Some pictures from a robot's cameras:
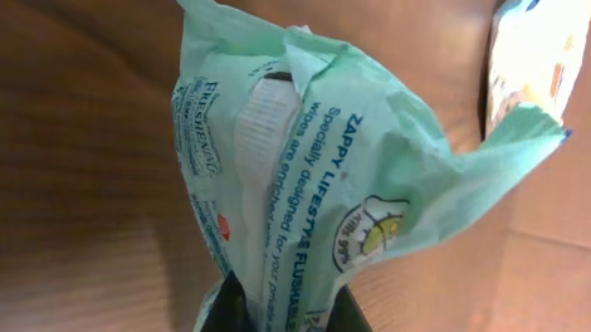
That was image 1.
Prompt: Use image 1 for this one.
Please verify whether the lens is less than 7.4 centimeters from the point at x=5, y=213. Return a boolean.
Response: false

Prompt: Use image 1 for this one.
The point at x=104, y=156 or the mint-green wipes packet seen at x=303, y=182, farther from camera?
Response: point at x=104, y=156

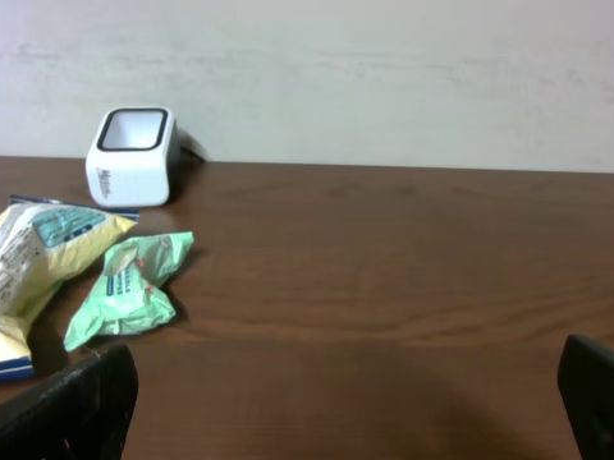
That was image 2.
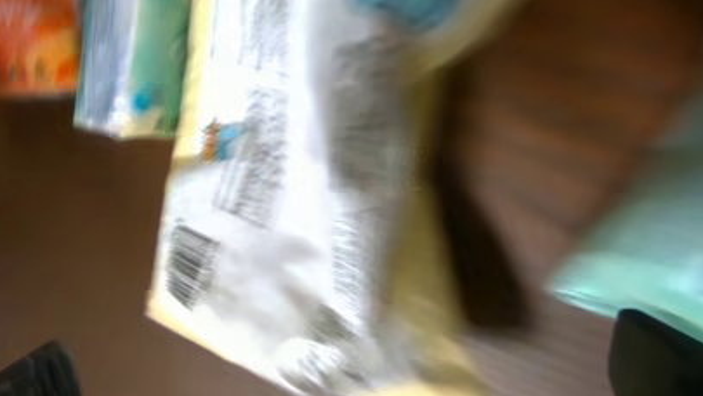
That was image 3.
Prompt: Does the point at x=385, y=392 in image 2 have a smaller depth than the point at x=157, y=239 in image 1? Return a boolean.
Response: false

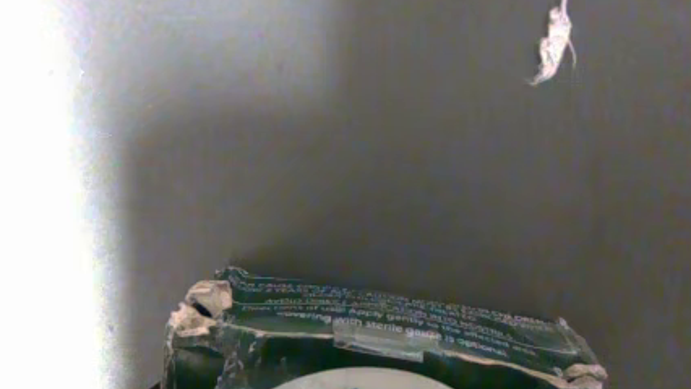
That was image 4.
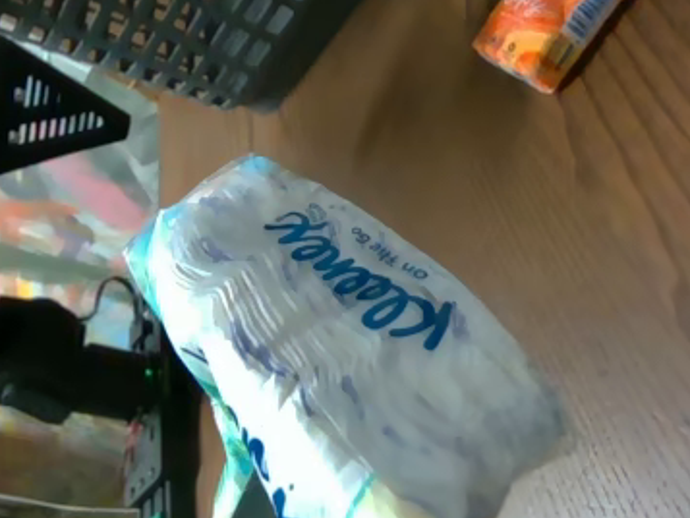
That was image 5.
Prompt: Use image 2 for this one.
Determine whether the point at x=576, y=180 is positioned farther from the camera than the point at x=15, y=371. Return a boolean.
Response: true

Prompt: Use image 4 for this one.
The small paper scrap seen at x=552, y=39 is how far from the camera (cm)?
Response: 8.9

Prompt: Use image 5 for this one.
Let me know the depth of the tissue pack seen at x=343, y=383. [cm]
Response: 7.6

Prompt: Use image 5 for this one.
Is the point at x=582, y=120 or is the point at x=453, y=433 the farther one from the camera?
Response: point at x=582, y=120

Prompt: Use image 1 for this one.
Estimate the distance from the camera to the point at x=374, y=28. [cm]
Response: 22.4

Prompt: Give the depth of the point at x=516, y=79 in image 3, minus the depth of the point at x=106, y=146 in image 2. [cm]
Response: -31.4

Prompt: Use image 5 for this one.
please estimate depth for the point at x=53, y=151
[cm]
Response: 32.5

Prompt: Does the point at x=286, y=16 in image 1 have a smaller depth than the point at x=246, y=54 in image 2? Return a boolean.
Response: true

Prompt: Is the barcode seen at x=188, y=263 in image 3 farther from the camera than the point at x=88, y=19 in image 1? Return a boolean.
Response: true

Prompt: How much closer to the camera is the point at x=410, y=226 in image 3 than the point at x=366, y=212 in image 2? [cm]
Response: 33.1

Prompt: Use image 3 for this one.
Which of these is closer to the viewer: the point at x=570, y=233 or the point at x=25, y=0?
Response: point at x=570, y=233

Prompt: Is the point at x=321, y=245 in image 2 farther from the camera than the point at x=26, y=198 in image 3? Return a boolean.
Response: true

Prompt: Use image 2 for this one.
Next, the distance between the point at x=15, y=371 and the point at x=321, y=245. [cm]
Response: 26.2

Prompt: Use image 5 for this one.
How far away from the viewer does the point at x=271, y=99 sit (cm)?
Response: 58.8

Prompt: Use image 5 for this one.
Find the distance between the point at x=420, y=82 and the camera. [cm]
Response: 42.9

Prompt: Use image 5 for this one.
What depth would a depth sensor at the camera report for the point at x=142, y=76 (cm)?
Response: 53.1

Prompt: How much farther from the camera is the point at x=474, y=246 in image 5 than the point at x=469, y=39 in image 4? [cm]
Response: 25.3

